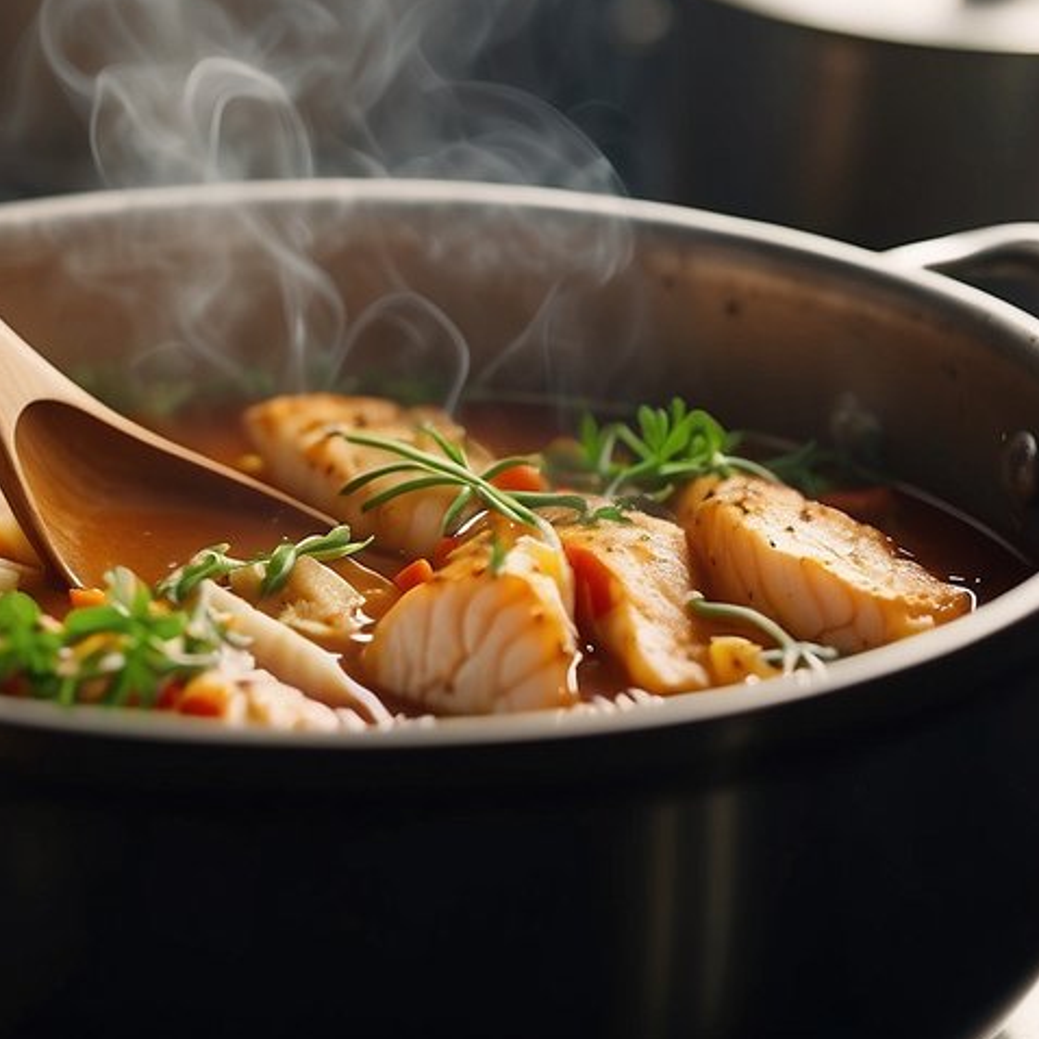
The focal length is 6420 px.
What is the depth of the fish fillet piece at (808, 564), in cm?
108.9
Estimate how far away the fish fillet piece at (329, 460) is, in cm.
115.2
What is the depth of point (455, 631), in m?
1.054
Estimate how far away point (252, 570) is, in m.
1.096
